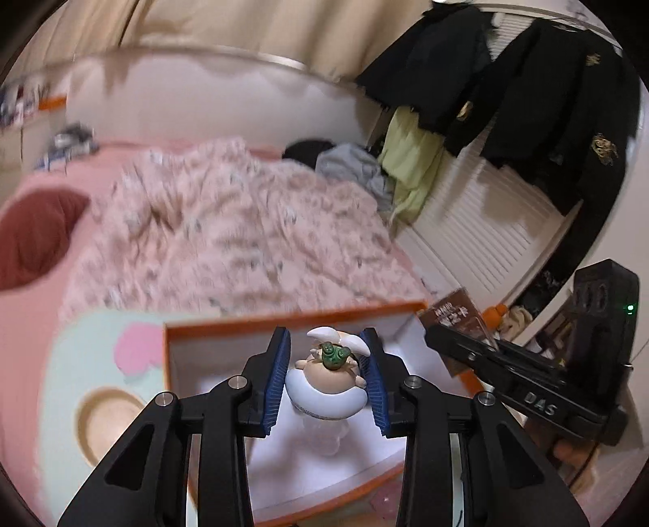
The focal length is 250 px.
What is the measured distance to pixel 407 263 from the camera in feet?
3.43

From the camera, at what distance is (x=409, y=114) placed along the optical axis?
2.927 feet

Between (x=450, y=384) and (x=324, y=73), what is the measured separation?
1.39 m

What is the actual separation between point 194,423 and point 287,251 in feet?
2.05

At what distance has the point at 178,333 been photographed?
0.13 metres

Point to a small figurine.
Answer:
(324, 385)

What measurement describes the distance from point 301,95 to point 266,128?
270mm

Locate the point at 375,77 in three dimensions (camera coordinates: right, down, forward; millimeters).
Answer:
(264, -968, 946)

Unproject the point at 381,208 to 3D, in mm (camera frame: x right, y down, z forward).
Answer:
(285, -308, 1164)

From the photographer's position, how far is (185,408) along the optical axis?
0.07 m

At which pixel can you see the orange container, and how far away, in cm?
(292, 320), 17.5 cm

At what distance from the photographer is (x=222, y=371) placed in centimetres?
17.8

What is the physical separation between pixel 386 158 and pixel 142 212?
1032 mm

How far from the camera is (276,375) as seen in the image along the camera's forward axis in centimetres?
8.8

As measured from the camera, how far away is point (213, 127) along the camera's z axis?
1.07 m

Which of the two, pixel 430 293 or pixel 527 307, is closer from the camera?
pixel 527 307

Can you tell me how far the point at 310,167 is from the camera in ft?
3.96

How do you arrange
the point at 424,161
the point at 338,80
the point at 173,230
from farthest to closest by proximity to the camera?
the point at 338,80 → the point at 424,161 → the point at 173,230

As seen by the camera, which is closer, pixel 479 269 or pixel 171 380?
pixel 171 380
